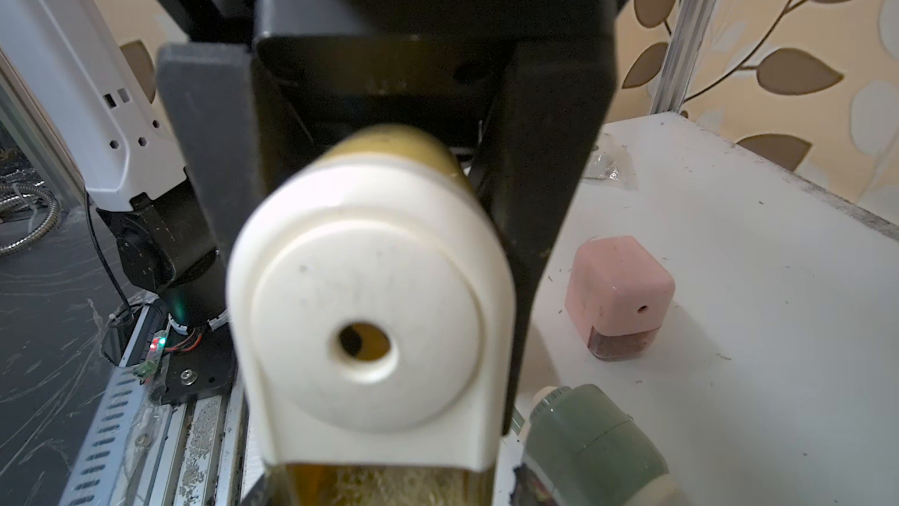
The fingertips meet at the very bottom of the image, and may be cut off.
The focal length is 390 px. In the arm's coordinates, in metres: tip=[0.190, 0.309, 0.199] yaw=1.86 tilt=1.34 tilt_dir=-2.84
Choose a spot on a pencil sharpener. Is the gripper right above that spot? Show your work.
Pencil sharpener: at (369, 317)
Where the gripper would land: (401, 497)
Offset right in the picture: about 0.000 m
Offset up in the picture: about -0.002 m
Picture right, in the arm's axes = (cos(yaw), sin(yaw)) = (cos(1.86), sin(1.86)) = (-0.285, 0.958)
Picture up, in the arm's axes = (-sin(yaw), cos(yaw)) = (-0.958, -0.285)
Move = offset right * picture right + offset up * picture up = 0.000 * (-0.285, 0.958) + (-0.002) * (-0.958, -0.285) = (0.002, 0.001) m
Goal = tip + move = (0.190, 0.309) + (0.002, 0.001) = (0.192, 0.310) m
Distance to move = sqrt(0.002^2 + 0.001^2) = 0.002 m
Lined up (within 0.02 m)? 0.002 < 0.02, so yes
